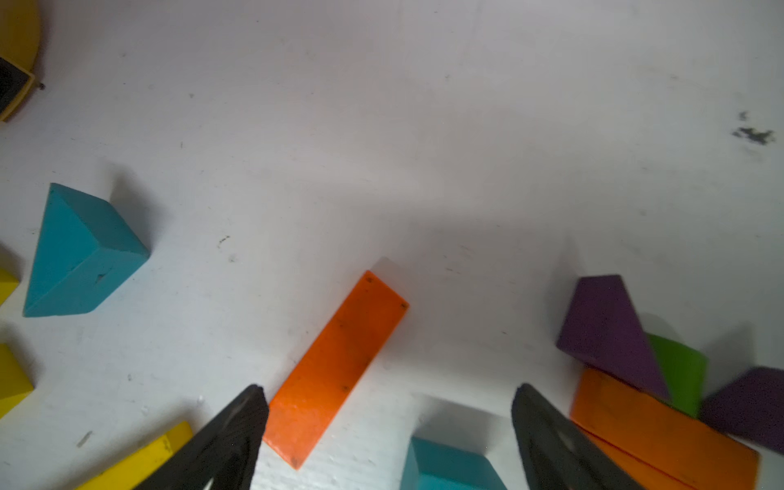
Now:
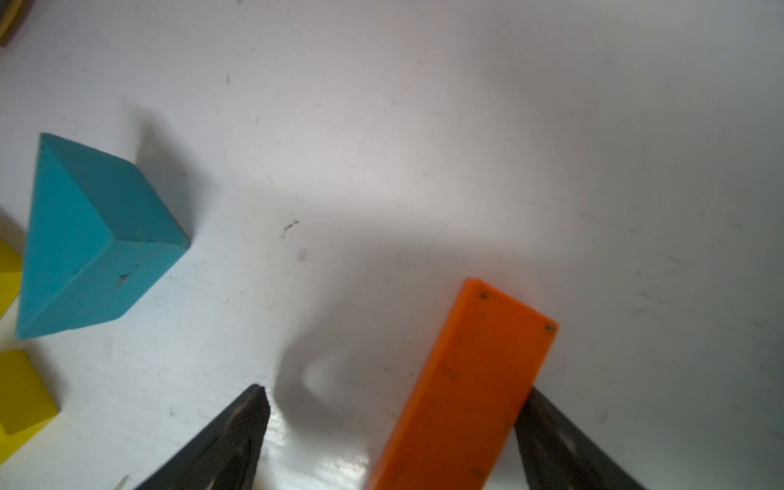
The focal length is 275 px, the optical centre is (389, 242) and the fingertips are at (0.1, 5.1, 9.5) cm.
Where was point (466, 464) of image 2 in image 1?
[339, 382]
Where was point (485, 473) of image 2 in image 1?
[350, 388]
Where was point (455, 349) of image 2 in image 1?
[346, 309]
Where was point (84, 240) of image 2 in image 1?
[78, 247]
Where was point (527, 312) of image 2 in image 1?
[392, 294]
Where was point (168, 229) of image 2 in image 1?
[134, 244]
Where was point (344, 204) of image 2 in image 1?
[261, 224]
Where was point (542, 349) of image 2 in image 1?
[398, 317]
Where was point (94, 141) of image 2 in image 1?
[81, 187]
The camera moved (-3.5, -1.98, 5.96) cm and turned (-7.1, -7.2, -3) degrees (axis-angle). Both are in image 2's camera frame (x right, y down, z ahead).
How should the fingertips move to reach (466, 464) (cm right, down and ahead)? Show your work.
In image 1: (339, 382)
Lens distortion: small
Without the rotation = (339, 382) rotated by (7.1, 7.2, 3) degrees = (370, 338)
Parallax in y = 338 - 464 = -126 px
Pixels from centre = 338 - 242 = 96 px
Depth = (focal length * move down - pixels from centre * move ahead) / parallax = (275 * (-1.98) - 96 * 5.96) / (-126) = (-544.5 - 572.16) / (-126) = -1116.66 / (-126) = 8.9 cm
Right of the camera ≈ 2.5 cm
Down from the camera ≈ 6.7 cm
From the fingertips = (right, down, depth) - fingertips = (2.5, 6.7, 8.9) - (0.1, 5.1, 9.5) = (2.4, 1.6, -0.6) cm
Between the fingers? maybe
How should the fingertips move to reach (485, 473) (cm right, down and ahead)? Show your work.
In image 1: (350, 388)
Lens distortion: small
Without the rotation = (350, 388) rotated by (7.1, 7.2, 3) degrees = (380, 344)
Parallax in y = 344 - 473 = -129 px
Pixels from centre = 344 - 242 = 102 px
Depth = (focal length * move down - pixels from centre * move ahead) / parallax = (275 * (-1.98) - 102 * 5.96) / (-129) = (-544.5 - 607.92) / (-129) = -1152.42 / (-129) = 8.9 cm
Right of the camera ≈ 3.1 cm
Down from the camera ≈ 7.0 cm
From the fingertips = (right, down, depth) - fingertips = (3.1, 7.0, 8.9) - (0.1, 5.1, 9.5) = (3.0, 1.9, -0.6) cm
Between the fingers? maybe
